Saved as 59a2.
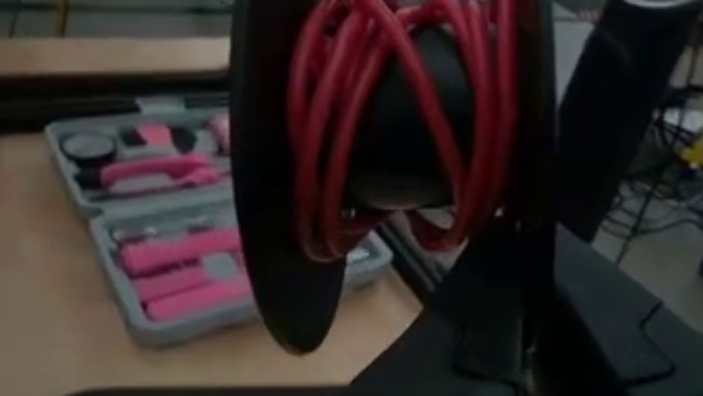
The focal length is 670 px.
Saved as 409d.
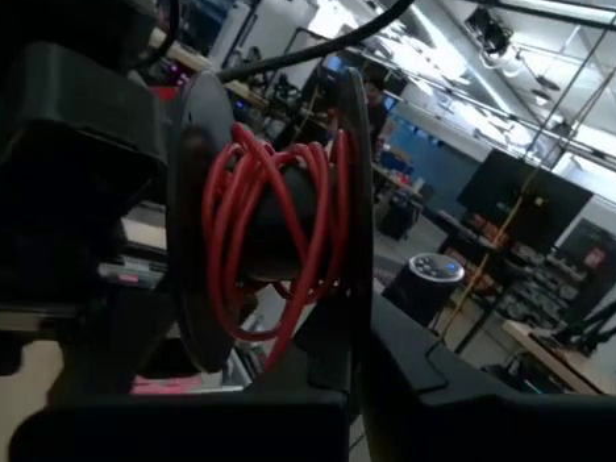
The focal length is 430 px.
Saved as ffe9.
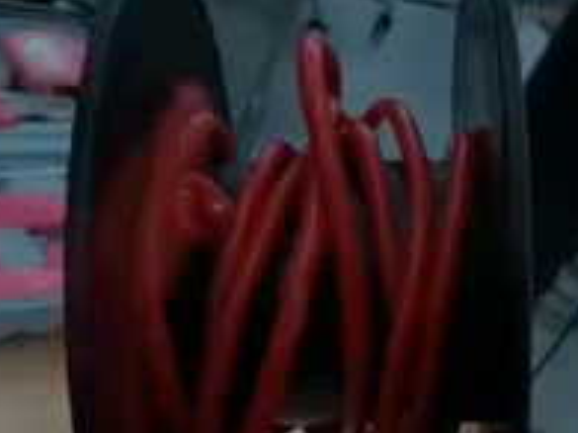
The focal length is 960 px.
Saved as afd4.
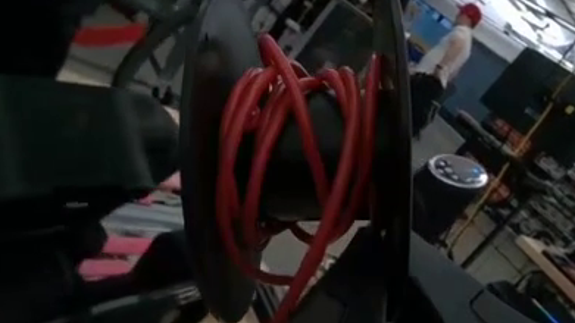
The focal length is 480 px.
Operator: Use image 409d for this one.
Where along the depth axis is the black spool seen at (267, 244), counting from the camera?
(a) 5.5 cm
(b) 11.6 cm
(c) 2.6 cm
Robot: (b) 11.6 cm
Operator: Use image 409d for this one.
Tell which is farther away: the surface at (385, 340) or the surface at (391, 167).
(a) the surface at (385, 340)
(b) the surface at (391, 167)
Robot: (b) the surface at (391, 167)
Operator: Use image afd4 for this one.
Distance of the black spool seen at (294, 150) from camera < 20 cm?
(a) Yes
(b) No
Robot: (a) Yes
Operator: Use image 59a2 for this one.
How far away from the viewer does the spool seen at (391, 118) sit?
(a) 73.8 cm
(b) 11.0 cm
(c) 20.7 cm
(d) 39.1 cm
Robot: (b) 11.0 cm
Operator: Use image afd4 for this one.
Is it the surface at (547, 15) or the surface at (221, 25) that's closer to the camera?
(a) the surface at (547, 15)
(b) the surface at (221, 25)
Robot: (b) the surface at (221, 25)
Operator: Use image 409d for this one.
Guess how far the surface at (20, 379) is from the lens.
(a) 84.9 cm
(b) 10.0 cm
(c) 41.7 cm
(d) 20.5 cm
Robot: (c) 41.7 cm
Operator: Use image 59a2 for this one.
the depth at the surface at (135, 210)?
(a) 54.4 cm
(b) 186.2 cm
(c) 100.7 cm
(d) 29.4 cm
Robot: (a) 54.4 cm
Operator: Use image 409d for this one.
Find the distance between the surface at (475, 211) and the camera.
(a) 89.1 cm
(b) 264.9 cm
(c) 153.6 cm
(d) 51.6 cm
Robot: (b) 264.9 cm
